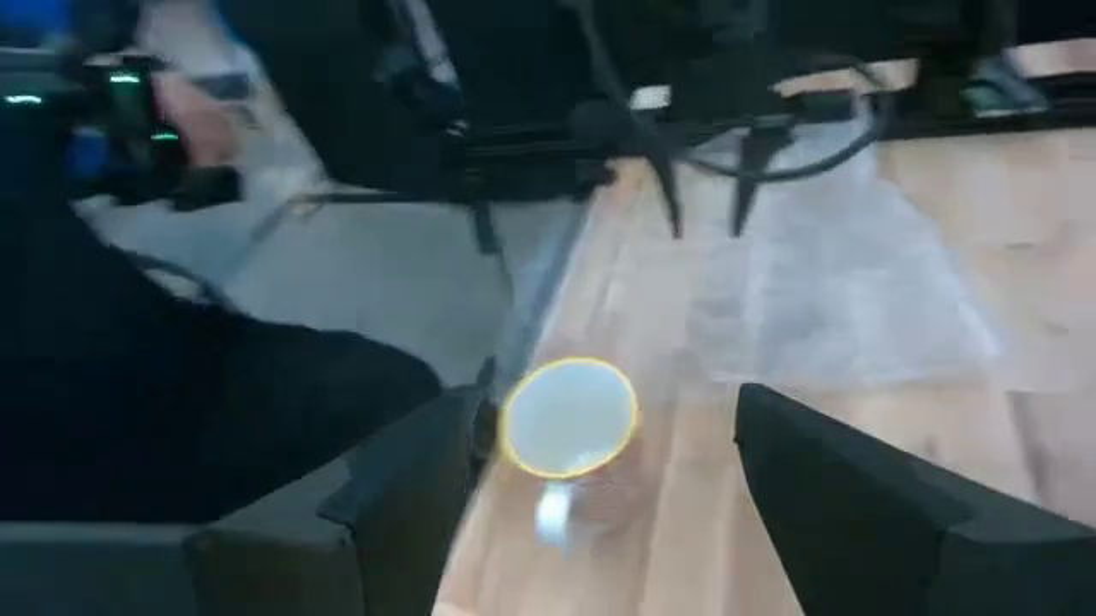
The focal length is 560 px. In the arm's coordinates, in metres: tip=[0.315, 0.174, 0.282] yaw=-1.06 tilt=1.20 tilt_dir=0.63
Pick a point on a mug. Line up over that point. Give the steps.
Mug: at (569, 430)
Going straight down, the gripper lands: below the picture
Error right in the picture: about -0.051 m
Error up in the picture: about 0.128 m
Picture right, in the arm's axes = (cos(yaw), sin(yaw)) = (cos(-1.06), sin(-1.06)) = (0.489, -0.872)
Picture up, in the arm's axes = (-sin(yaw), cos(yaw)) = (0.872, 0.489)
Move = error right * picture right + error up * picture up = -0.051 * (0.489, -0.872) + 0.128 * (0.872, 0.489) = (0.087, 0.107) m
New position = tip + move = (0.315, 0.174) + (0.087, 0.107) = (0.402, 0.281) m
Distance to move = sqrt(0.087^2 + 0.107^2) = 0.138 m
Lined up before the move (within 0.02 m)? 0.138 >= 0.02, so no
